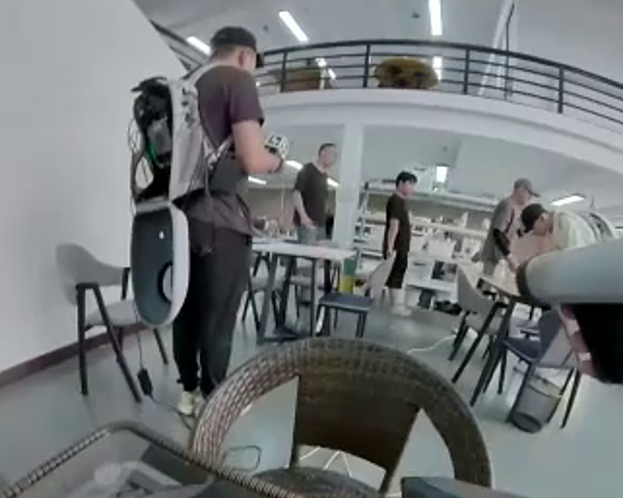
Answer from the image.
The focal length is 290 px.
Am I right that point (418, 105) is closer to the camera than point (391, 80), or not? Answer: Yep.
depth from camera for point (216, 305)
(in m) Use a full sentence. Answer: Measured from the camera, point (216, 305) is 1.048 metres away.
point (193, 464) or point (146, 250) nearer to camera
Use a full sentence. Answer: Out of point (193, 464) and point (146, 250), closest to the camera is point (193, 464).
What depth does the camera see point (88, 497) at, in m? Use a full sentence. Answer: The depth of point (88, 497) is 0.181 metres.
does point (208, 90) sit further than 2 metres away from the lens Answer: Nope.
